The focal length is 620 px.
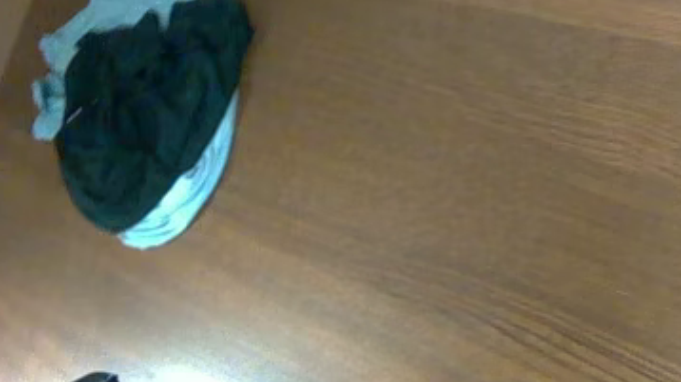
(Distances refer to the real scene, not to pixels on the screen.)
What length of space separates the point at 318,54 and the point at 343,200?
160 millimetres

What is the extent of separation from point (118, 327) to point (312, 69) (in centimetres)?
35.1

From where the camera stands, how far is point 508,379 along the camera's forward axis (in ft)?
1.562

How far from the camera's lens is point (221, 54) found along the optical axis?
694 millimetres

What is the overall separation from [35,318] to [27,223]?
4.81 inches

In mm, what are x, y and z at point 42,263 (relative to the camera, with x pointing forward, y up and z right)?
(787, -89, -353)

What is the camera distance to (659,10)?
0.485 meters

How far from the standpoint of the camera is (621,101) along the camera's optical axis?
1.586ft

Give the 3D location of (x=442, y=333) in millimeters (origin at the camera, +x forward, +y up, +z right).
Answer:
(514, -122, 87)

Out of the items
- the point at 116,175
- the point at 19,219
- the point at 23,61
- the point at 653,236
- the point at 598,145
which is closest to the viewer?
the point at 653,236

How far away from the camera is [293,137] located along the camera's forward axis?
643 millimetres

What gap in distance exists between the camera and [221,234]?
0.660 m

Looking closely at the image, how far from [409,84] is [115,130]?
32.2 centimetres

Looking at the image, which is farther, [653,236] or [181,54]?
[181,54]

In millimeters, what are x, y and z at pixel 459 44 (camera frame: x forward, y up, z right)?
(572, 135, 111)

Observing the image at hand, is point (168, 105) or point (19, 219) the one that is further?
point (19, 219)

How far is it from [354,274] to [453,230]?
4.05 inches

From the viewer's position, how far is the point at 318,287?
58.6 centimetres

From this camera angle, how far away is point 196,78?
0.688 m

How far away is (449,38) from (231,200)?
0.907 feet

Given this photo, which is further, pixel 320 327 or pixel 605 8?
pixel 320 327

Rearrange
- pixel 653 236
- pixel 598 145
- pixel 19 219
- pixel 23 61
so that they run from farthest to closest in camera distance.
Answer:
pixel 23 61 → pixel 19 219 → pixel 598 145 → pixel 653 236

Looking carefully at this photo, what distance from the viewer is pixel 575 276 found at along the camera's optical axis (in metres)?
0.468
